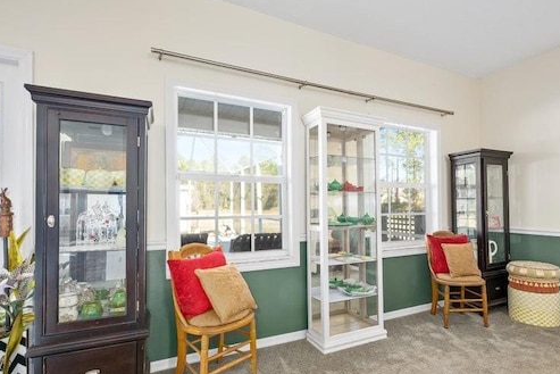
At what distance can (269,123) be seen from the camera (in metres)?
3.10

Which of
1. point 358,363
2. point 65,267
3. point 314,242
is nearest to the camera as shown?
point 65,267

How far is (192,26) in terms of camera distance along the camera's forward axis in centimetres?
272

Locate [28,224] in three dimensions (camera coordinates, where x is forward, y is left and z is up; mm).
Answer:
(2259, 1643, -254)

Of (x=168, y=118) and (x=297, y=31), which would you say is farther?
(x=297, y=31)

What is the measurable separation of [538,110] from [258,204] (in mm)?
3314

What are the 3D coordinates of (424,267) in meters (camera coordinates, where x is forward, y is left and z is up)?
(3.61, -1.69, -0.94)

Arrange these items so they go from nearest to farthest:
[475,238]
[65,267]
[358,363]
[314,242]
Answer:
1. [65,267]
2. [358,363]
3. [314,242]
4. [475,238]

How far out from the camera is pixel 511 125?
12.3ft

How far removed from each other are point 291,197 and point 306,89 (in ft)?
3.40

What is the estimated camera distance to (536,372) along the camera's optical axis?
83.7 inches

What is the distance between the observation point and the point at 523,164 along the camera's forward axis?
3614 mm

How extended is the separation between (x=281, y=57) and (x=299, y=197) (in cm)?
128

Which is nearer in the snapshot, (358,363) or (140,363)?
(140,363)

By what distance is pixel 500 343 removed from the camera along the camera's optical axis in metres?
2.61

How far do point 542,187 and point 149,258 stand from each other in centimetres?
406

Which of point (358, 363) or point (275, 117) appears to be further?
point (275, 117)

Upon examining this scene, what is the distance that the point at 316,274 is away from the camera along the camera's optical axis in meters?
2.88

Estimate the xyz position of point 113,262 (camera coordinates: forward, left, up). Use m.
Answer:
(2.04, 1.01, -0.46)

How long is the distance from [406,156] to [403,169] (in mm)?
173

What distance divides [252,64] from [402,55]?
181cm

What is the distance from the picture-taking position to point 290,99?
3.03 meters

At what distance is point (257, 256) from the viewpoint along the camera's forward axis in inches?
113
